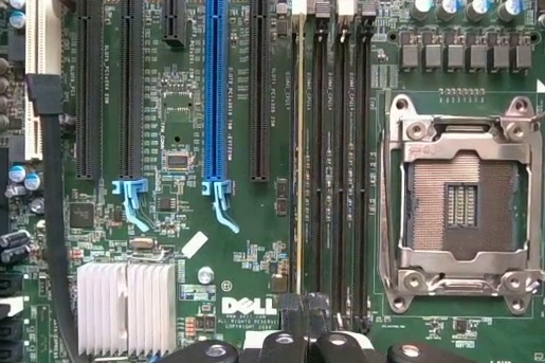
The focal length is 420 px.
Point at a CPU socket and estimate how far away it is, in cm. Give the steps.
Pixel: (461, 191)
Edges: (462, 116), (462, 295)
Size in the image = 295 - 116 = 179 px
True size ~ 8.3 cm
Distance from the camera = focal length * true size / size in the image = 420 * 8.3 / 179 = 19.5 cm
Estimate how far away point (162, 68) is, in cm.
20.1
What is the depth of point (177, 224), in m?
0.20
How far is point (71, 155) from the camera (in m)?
0.20
